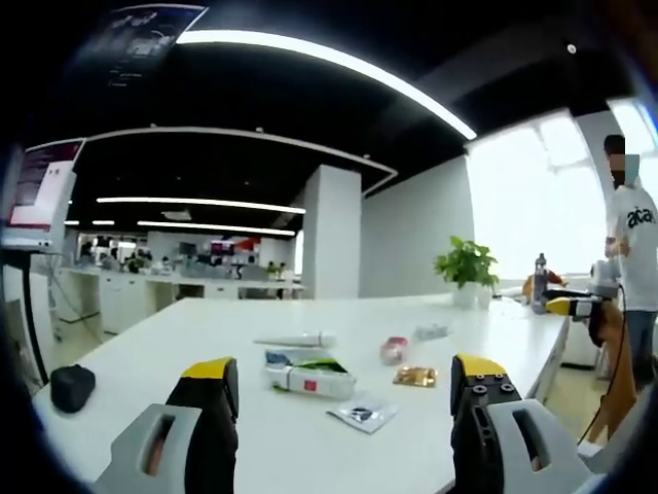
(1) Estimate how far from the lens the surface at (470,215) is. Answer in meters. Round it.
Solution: Somewhere near 2.35 m.
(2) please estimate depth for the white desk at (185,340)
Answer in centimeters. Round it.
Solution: Close to 37 cm.
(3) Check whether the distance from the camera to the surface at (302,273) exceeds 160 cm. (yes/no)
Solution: Yes.
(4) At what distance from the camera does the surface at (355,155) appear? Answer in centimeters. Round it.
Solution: 302 cm from the camera.
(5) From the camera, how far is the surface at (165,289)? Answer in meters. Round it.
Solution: 2.15 m, roughly.
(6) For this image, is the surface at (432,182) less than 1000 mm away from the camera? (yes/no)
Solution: No.
